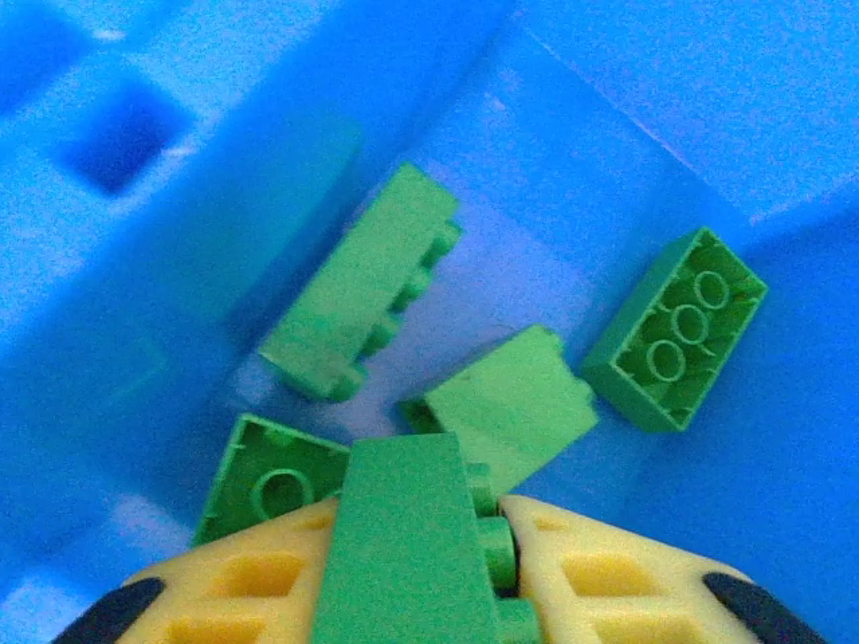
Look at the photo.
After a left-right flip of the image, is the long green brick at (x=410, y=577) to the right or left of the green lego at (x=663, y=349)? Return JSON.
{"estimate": "right"}
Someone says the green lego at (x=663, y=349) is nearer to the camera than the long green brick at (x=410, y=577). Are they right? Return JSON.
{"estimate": "no"}
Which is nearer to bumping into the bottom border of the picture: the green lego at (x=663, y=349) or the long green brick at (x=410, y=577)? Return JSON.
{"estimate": "the long green brick"}
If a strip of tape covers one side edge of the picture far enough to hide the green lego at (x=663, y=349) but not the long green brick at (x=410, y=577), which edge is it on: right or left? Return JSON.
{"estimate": "right"}
